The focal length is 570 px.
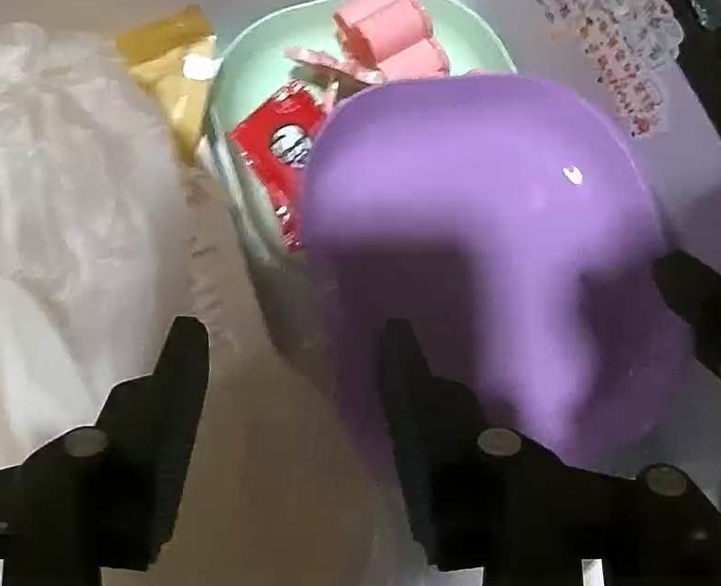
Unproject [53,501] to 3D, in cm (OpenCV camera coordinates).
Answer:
(-3.9, 3.0, 6.5)

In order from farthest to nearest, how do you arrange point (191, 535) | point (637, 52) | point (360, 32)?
point (360, 32), point (637, 52), point (191, 535)

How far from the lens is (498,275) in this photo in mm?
170

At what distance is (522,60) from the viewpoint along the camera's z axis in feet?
0.729

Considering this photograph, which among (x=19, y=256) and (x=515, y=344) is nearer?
(x=19, y=256)

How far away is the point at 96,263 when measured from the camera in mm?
115

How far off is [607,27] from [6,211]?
0.622ft

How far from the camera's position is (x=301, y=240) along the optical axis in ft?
0.522

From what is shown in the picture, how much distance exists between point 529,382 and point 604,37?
0.117m

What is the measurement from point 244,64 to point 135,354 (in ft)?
0.482

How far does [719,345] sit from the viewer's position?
108 mm

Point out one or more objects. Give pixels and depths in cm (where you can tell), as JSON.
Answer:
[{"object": "yellow packet", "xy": [172, 62], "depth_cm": 18.4}, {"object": "green bowl", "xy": [257, 62], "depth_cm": 21.5}, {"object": "purple bowl", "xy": [482, 221], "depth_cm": 17.3}, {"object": "clear plastic bag", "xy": [18, 182]}]

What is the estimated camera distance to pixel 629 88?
17.2 centimetres

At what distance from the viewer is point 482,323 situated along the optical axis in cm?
16.7

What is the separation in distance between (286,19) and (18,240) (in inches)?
5.92

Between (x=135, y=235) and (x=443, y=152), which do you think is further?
(x=443, y=152)

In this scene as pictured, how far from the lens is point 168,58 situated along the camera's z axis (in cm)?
18.4

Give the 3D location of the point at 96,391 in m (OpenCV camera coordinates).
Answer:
(-0.052, 0.021, 0.105)
